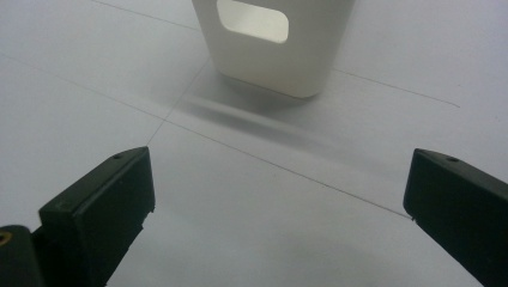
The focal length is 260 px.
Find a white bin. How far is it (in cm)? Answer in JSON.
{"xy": [272, 38], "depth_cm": 14.7}
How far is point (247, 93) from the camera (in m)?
0.197
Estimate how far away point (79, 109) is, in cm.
20.0
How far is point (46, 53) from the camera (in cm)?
23.2
